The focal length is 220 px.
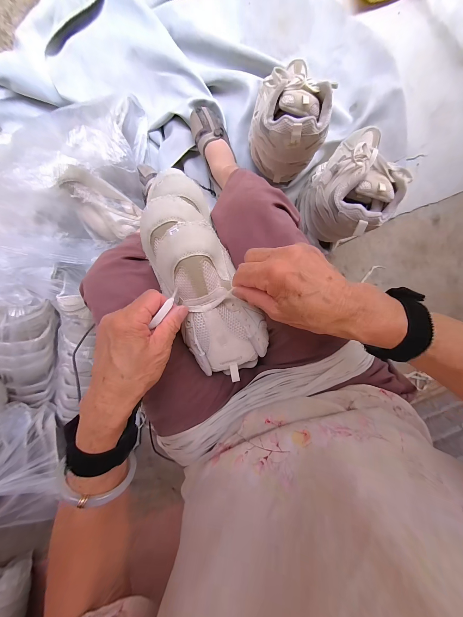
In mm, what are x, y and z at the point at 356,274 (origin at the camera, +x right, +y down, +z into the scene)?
(387, -104, 686)

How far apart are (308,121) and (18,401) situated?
0.895 metres

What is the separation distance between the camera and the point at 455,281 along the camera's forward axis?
702mm

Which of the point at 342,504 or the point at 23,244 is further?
the point at 23,244

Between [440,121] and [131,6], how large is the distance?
89.8 cm

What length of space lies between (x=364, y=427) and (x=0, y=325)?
70.4 centimetres

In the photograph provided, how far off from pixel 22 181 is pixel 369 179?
67.1 centimetres

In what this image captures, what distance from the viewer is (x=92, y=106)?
507 mm

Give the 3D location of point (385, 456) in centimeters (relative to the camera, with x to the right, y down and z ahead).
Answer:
(14.8, 14.2, 21.3)

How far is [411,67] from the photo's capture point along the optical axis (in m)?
0.616

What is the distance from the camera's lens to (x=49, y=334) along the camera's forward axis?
54.8 centimetres

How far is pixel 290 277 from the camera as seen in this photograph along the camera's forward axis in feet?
0.596

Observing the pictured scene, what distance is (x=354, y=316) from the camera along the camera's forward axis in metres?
0.181

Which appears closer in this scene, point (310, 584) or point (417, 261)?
point (310, 584)

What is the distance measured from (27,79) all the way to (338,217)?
0.819 metres

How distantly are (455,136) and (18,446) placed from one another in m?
1.437

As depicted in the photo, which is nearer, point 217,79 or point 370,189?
point 370,189

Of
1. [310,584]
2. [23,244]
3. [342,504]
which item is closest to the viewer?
[310,584]

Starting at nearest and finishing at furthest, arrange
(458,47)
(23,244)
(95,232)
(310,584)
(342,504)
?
(310,584) → (342,504) → (23,244) → (95,232) → (458,47)

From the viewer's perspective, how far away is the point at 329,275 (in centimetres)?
19.0

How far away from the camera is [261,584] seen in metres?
0.167

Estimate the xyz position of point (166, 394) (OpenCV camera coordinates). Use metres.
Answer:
(-0.092, 0.123, 0.316)

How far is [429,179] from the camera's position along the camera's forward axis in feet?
2.184
